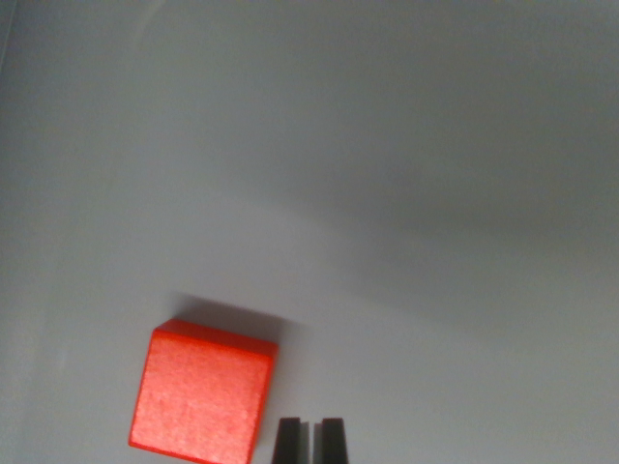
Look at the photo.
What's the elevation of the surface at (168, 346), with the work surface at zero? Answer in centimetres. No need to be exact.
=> 2 cm.
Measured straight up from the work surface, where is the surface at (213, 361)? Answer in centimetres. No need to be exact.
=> 2 cm.
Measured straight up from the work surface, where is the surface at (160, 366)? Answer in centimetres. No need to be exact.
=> 2 cm.
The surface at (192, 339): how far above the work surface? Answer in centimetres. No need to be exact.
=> 2 cm.
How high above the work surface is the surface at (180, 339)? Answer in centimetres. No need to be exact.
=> 2 cm.
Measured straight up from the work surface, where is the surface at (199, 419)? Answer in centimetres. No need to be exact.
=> 2 cm.
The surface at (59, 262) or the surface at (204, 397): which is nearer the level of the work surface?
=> The surface at (59, 262).
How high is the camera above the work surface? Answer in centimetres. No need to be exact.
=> 23 cm.
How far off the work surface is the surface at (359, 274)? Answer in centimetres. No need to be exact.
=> 0 cm.
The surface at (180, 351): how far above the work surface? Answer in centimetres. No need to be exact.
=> 2 cm.
